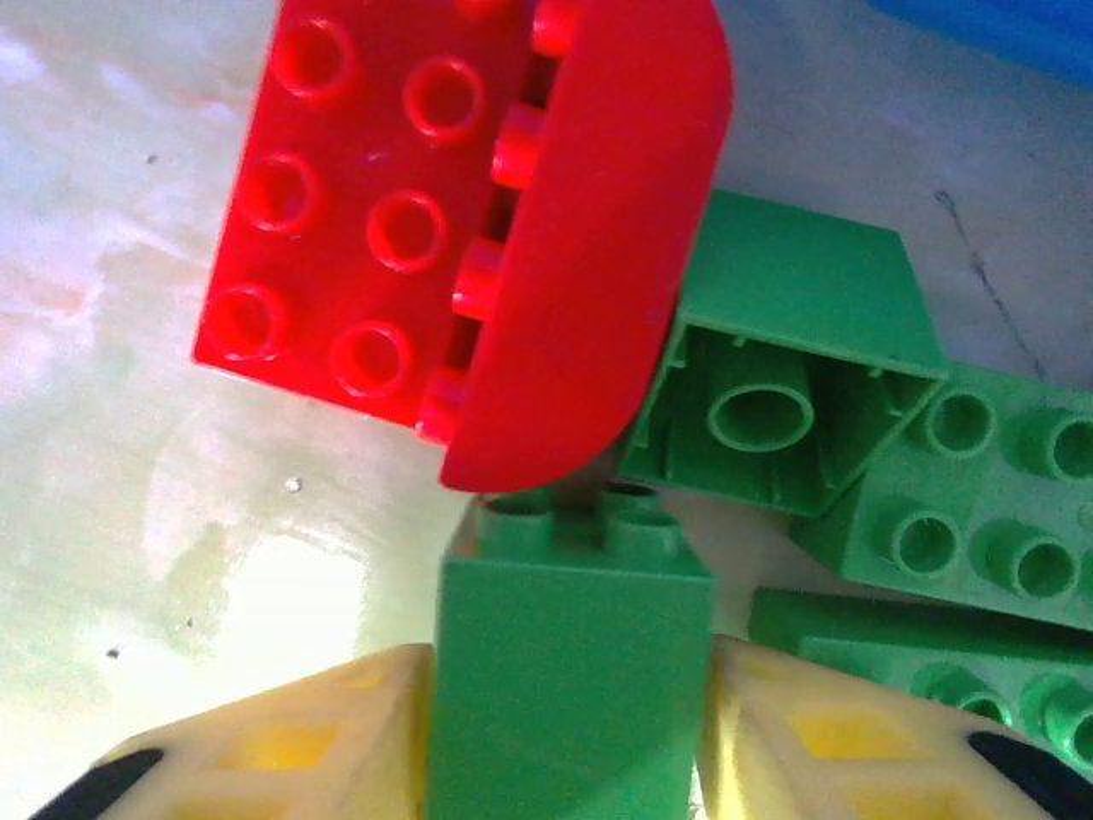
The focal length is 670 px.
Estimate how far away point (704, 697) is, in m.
0.079
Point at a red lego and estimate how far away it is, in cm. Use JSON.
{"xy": [472, 187], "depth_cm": 7.9}
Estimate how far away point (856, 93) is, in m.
0.101
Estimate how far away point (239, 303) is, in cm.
8.1
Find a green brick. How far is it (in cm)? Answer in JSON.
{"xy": [574, 615], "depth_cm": 7.8}
